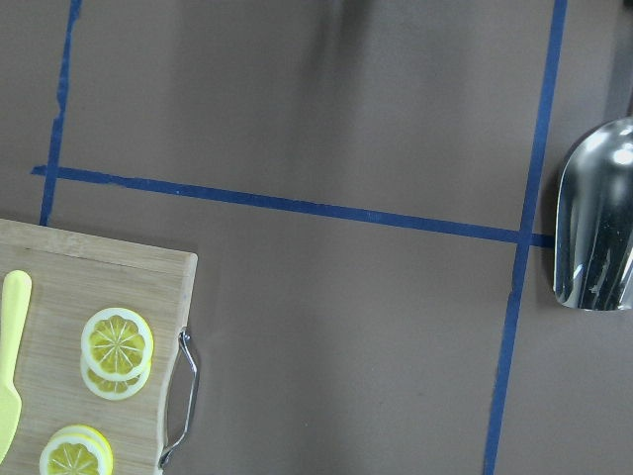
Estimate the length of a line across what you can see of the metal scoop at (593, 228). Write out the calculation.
Real span ~ 13.5 cm
Edges: (593, 131), (593, 309)
Span in pixels = 309 - 131 = 178 px
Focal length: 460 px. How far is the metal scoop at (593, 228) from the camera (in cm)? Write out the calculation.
Distance = focal length * real span / span in pixels = 460 * 13.5 / 178 = 34.9 cm
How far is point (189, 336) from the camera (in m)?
0.38
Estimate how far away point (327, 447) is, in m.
0.38
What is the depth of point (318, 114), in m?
0.38
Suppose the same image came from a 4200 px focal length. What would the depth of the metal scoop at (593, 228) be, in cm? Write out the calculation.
Distance = focal length * real span / span in pixels = 4200 * 13.5 / 178 = 318.5 cm
